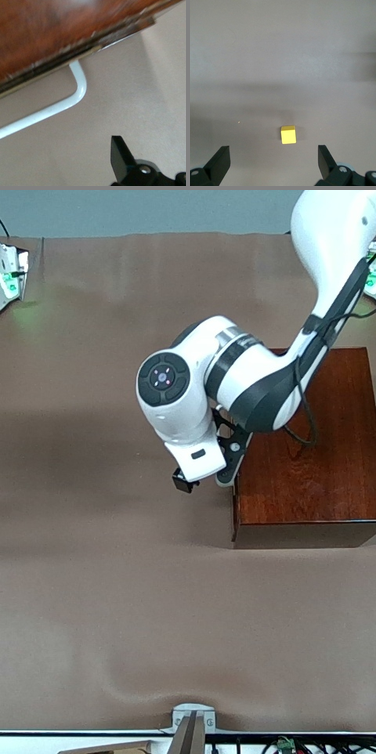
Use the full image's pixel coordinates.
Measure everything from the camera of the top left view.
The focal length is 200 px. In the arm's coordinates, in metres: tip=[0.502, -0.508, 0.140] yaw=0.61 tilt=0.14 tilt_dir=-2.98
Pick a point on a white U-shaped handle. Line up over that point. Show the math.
White U-shaped handle: at (52, 112)
Spot straight below the gripper: (69, 107)
Error right in the picture ≈ -0.028 m
Error up in the picture ≈ -0.007 m
Picture right, in the arm's axes = (cos(yaw), sin(yaw)) = (cos(0.61), sin(0.61)) = (0.820, 0.573)
Picture up, in the arm's axes = (-sin(yaw), cos(yaw)) = (-0.573, 0.820)
Move = error right * picture right + error up * picture up = -0.028 * (0.820, 0.573) + (-0.007) * (-0.573, 0.820) = (-0.019, -0.022) m
Target = tip + move = (0.502, -0.508) + (-0.019, -0.022) = (0.483, -0.530) m
Distance to move = sqrt((-0.019)^2 + (-0.022)^2) = 0.029 m
Lined up to begin with (within 0.02 m)? 0.029 >= 0.02, so no
